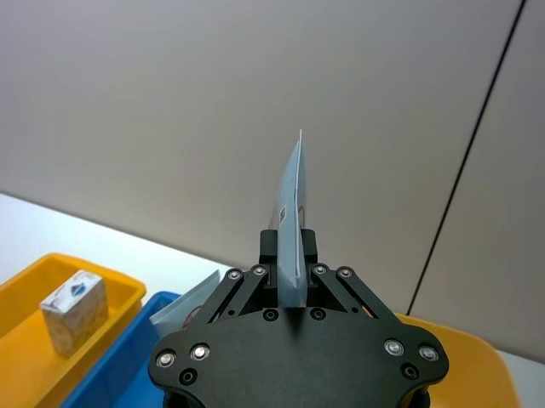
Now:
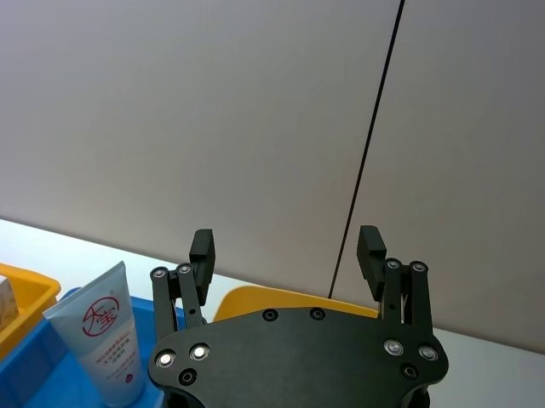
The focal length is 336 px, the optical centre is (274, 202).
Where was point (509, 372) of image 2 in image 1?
out of view
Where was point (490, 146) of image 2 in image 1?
out of view
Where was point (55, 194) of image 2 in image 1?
[136, 199]
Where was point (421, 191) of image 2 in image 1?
[526, 205]
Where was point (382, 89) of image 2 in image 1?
[488, 94]
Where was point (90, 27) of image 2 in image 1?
[182, 40]
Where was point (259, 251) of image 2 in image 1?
[335, 262]
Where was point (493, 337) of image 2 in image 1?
out of view
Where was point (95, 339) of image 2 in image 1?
hidden
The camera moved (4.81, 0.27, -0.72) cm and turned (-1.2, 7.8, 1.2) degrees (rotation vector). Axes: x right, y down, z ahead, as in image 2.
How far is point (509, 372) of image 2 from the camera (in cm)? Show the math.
Match in image 1: out of view, so can't triangulate
Estimated depth ≈ 44.2 cm
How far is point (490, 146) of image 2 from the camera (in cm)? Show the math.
Match in image 1: out of view, so can't triangulate
Estimated depth ≈ 37.1 cm
